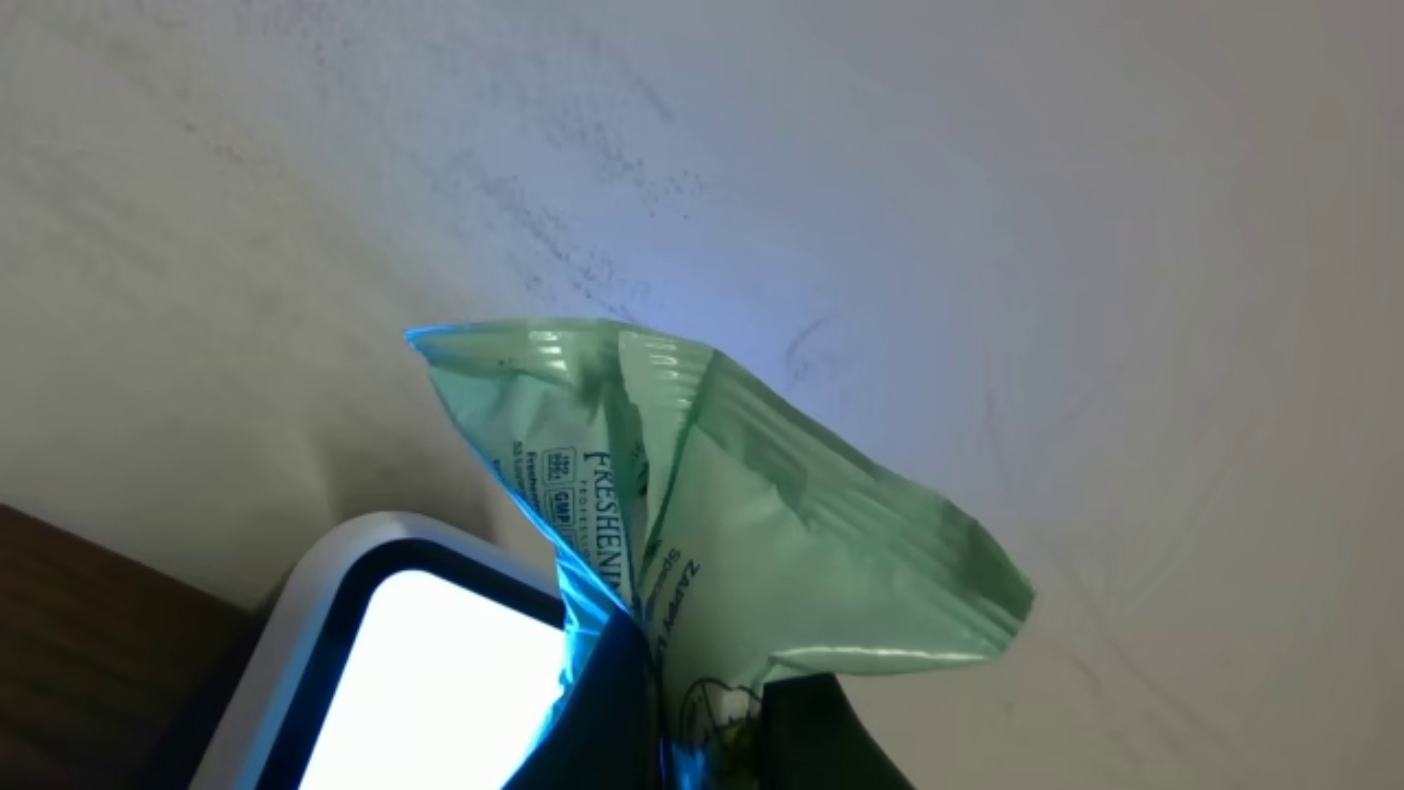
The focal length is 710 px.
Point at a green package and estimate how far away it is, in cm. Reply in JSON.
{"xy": [793, 567], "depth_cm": 7.8}
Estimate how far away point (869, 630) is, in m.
0.077
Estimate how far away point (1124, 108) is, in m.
0.172
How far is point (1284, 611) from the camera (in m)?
0.275
